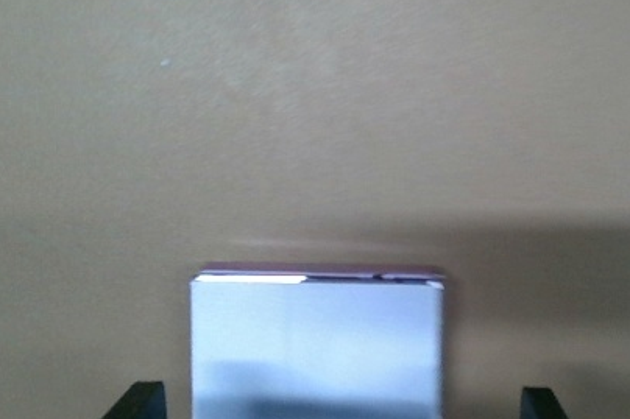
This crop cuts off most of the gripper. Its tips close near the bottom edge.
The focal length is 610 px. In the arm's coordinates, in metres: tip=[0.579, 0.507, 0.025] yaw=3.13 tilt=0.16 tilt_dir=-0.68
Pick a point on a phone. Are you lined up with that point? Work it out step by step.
Phone: pixel (317, 405)
Spot straight below the gripper: (359, 380)
Gap right in the image ≈ -0.013 m
Gap up in the image ≈ -0.008 m
Image right, in the arm's axes = (cos(yaw), sin(yaw)) = (cos(3.13), sin(3.13)) = (-1.000, 0.012)
Image up, in the arm's axes = (-sin(yaw), cos(yaw)) = (-0.012, -1.000)
Move = gap right * image right + gap up * image up = -0.013 * (-1.000, 0.012) + (-0.008) * (-0.012, -1.000) = (0.013, 0.008) m
New position = tip + move = (0.579, 0.507) + (0.013, 0.008) = (0.592, 0.515) m
Length of the move = sqrt(0.013^2 + 0.008^2) = 0.015 m
Lined up (within 0.02 m)? 0.015 < 0.02, so yes
